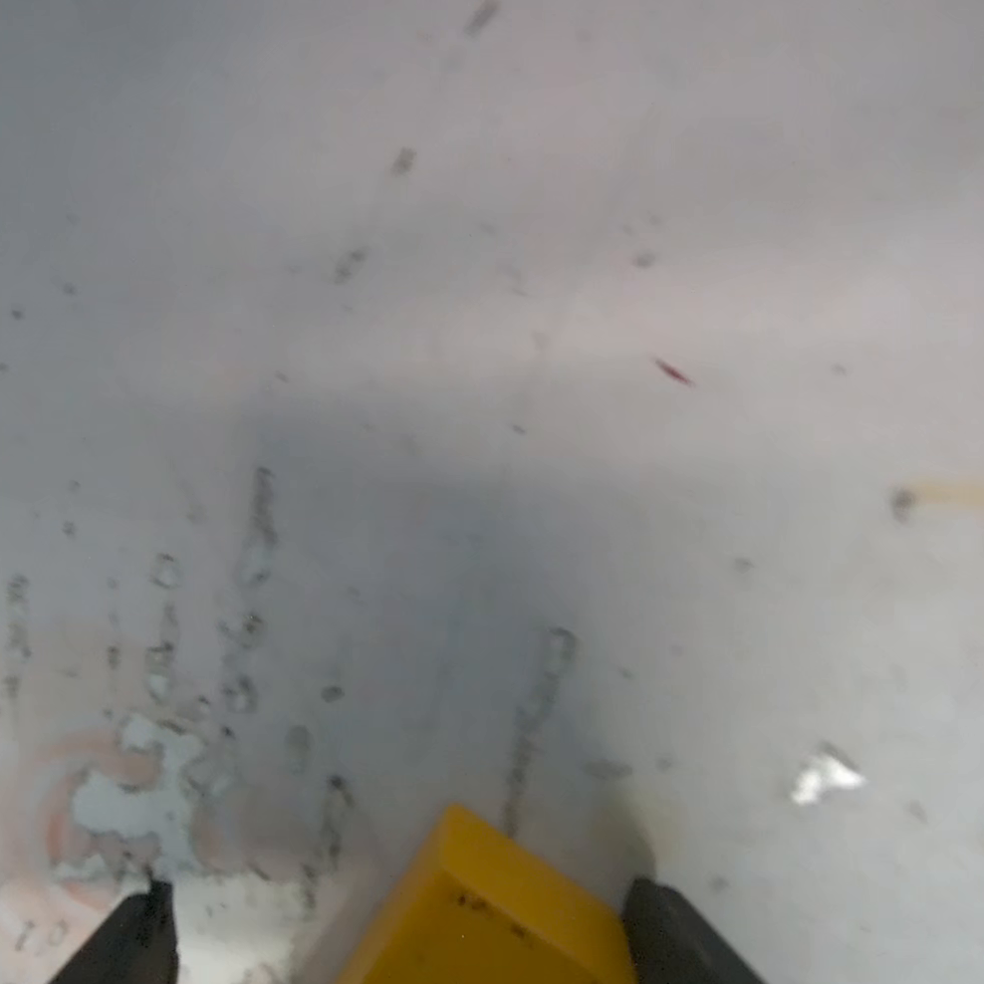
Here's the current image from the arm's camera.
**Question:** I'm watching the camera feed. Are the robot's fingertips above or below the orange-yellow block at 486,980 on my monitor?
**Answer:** above

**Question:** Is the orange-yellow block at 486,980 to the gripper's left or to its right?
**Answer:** right

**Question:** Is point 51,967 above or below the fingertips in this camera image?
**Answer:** below

